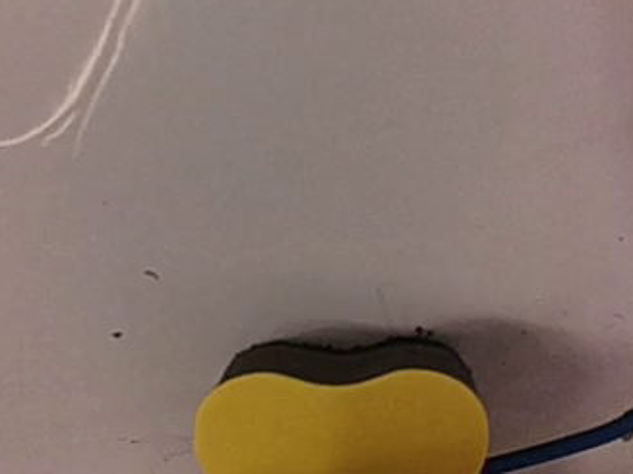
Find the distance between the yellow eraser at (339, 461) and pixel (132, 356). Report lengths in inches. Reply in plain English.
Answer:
As the crow flies, the yellow eraser at (339, 461) to pixel (132, 356) is 1.6 inches.
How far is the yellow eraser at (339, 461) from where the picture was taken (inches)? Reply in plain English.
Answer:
Measured from the camera, the yellow eraser at (339, 461) is 3.2 inches away.
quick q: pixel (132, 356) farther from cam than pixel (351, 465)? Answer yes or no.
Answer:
Yes.
